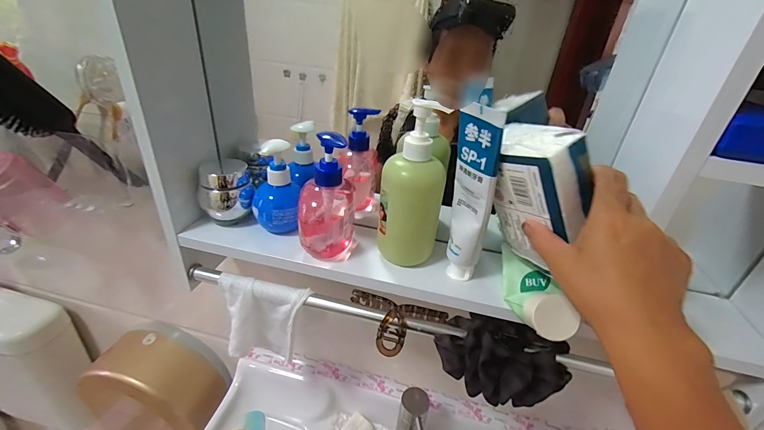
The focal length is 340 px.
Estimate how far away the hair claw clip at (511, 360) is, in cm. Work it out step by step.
Opposite edges: (434, 342), (572, 374)
True span ≈ 16.1 cm
Apparent span = √((572 − 434)² + (374 − 342)²) = 142 px
Depth = focal length × true span / apparent span = 340 × 16.1 / 142 = 38.5 cm
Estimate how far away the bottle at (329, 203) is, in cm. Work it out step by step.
Opposite edges: (327, 131), (327, 260)
True span ≈ 15.1 cm
Apparent span = 260 − 131 = 129 px
Depth = focal length × true span / apparent span = 340 × 15.1 / 129 = 39.8 cm
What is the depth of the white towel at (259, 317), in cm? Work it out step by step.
Opposite edges: (222, 291), (311, 291)
True span ≈ 12.0 cm
Apparent span = 311 − 222 = 89 px
Depth = focal length × true span / apparent span = 340 × 12.0 / 89 = 45.8 cm
